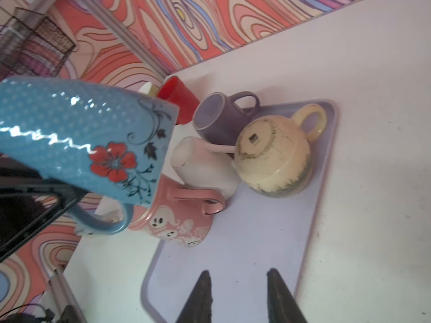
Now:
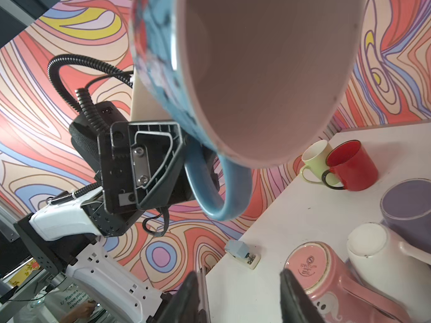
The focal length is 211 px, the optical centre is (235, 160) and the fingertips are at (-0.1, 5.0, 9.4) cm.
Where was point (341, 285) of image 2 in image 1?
[170, 196]
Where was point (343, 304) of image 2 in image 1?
[177, 210]
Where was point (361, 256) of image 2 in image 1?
[180, 166]
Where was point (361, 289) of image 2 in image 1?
[187, 192]
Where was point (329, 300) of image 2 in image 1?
[164, 213]
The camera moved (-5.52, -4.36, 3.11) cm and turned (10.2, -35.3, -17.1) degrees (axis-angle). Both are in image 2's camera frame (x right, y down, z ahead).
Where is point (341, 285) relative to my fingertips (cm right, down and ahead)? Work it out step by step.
In image 1: (170, 196)
Lens distortion: small
Corrected for the turn = (170, 196) rotated by (-10.2, 35.3, 17.1) degrees = (288, 235)
Parallax in x = 288 - 341 = -53 px
Pixels from centre = 288 - 235 = 53 px
Depth = (focal length · move right - pixels from centre · move ahead) / parallax = (211 · (-5.52) - 53 · 3.11) / (-53) = (-1164.72 - 164.83) / (-53) = -1329.55 / (-53) = 25.1 cm
Right of the camera ≈ 12.6 cm
Down from the camera ≈ 13.9 cm
From the fingertips = (right, down, depth) - fingertips = (12.6, 13.9, 25.1) - (-0.1, 5.0, 9.4) = (12.7, 8.9, 15.7) cm
If I closed now, would that point be between the fingertips? no
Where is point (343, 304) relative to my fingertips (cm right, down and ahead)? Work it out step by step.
In image 1: (177, 210)
Lens distortion: small
Corrected for the turn = (177, 210) rotated by (-10.2, 35.3, 17.1) degrees = (291, 252)
Parallax in x = 291 - 343 = -52 px
Pixels from centre = 291 - 235 = 56 px
Depth = (focal length · move right - pixels from centre · move ahead) / parallax = (211 · (-5.52) - 56 · 3.11) / (-52) = (-1164.72 - 174.16) / (-52) = -1338.88 / (-52) = 25.7 cm
Right of the camera ≈ 13.3 cm
Down from the camera ≈ 16.5 cm
From the fingertips = (right, down, depth) - fingertips = (13.3, 16.5, 25.7) - (-0.1, 5.0, 9.4) = (13.4, 11.5, 16.3) cm
If I closed now, would that point be between the fingertips? no
